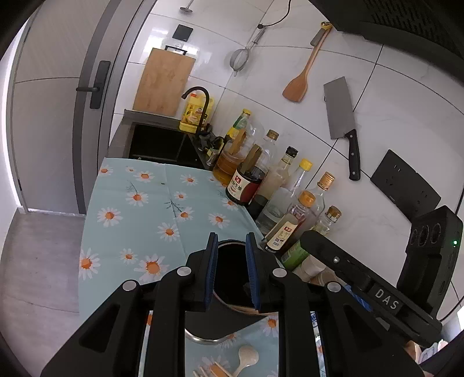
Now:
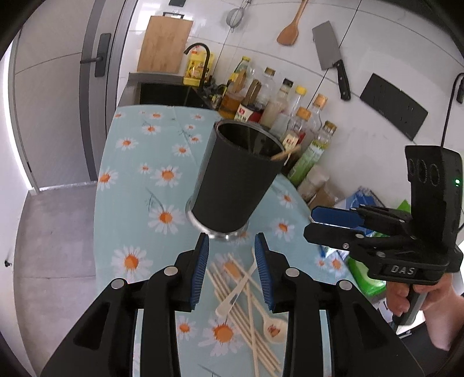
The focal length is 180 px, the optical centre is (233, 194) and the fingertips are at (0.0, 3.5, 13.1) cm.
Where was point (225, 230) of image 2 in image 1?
[213, 338]
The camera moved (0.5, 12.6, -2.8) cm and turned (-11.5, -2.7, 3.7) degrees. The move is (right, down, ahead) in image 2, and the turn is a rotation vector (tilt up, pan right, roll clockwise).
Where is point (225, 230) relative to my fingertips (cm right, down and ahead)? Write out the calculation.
In image 1: (213, 338)
Lens distortion: too large to triangulate
Depth: about 29.1 cm
Right of the camera: about -1.2 cm
Down from the camera: about 6.0 cm
From the fingertips = (right, down, depth) - fingertips = (-1.2, 6.0, 29.1) - (0.0, 3.5, 13.1) = (-1.2, 2.5, 16.0) cm
Would the fingertips close on that exact spot? no
